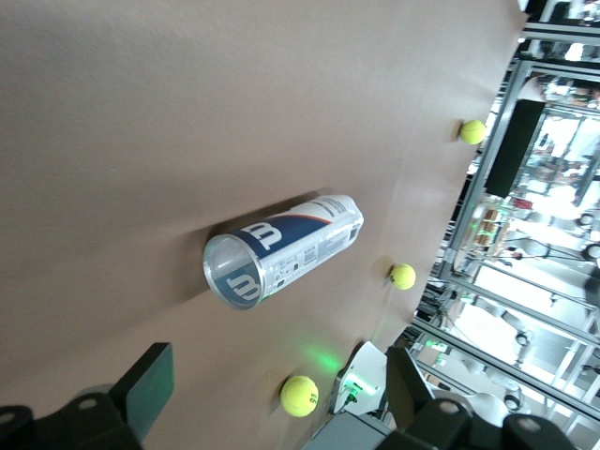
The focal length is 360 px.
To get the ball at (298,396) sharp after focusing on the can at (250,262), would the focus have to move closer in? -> no
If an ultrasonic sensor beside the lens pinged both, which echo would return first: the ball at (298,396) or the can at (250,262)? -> the can
